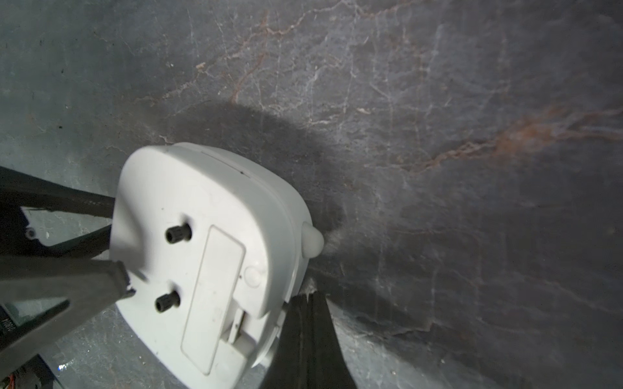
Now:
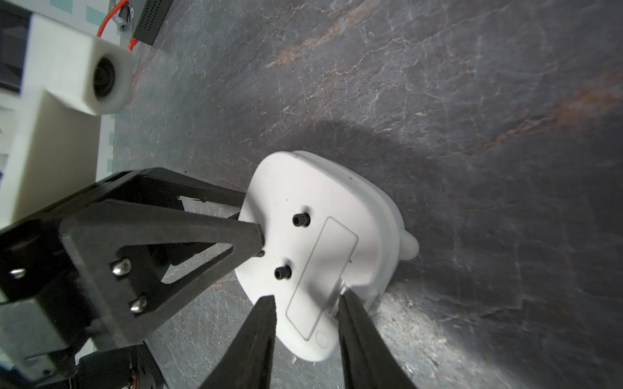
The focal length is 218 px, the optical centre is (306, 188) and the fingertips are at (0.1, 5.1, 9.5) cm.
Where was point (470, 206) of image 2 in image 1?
[399, 227]
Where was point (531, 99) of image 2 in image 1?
[478, 118]
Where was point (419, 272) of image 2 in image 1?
[341, 288]
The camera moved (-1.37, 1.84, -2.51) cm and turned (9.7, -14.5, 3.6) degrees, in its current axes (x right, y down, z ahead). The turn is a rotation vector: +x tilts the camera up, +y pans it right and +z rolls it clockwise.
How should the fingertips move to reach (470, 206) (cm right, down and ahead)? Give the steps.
In image 1: (399, 227)
Lens distortion: small
With the camera's turn undone = (399, 227) rotated by (-9.7, 14.5, -3.6) degrees = (485, 268)
Disparity in y = 268 − 206 = 62 px
Pixels from centre = 268 − 188 = 80 px
Depth = (focal length × move down − pixels from centre × move ahead) ÷ disparity = (218 × 1.84 − 80 × (-2.51)) ÷ 62 = (401.12 − (-200.8)) ÷ 62 = 601.92 ÷ 62 = 9.7 cm
Right of the camera = (x − centre x) × depth ÷ focal length = (470 − 306) × 9.7 ÷ 218 = 7.3 cm
Down from the camera = (y − centre y) × depth ÷ focal length = (206 − 188) × 9.7 ÷ 218 = 0.8 cm
Offset = (right, down, depth) − fingertips = (7.3, 0.8, 9.7) − (0.1, 5.1, 9.5) = (7.2, -4.3, 0.2) cm
Between the fingers? no
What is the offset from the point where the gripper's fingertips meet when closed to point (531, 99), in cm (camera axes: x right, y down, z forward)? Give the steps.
In image 1: (478, 118)
Lens distortion: small
With the camera's turn undone = (478, 118) rotated by (-9.7, 14.5, -3.6) degrees = (574, 129)
Disparity in x = 574 − 531 = 43 px
Pixels from centre = 574 − 306 = 268 px
Depth = (focal length × move right − pixels from centre × move ahead) ÷ disparity = (218 × (-1.37) − 268 × (-2.51)) ÷ 43 = (-298.66 − (-672.68)) ÷ 43 = 374.02 ÷ 43 = 8.7 cm
Right of the camera ≈ 9.0 cm
Down from the camera ≈ -3.3 cm
Offset = (right, down, depth) − fingertips = (9.0, -3.3, 8.7) − (0.1, 5.1, 9.5) = (8.9, -8.4, -0.8) cm
Between the fingers? no
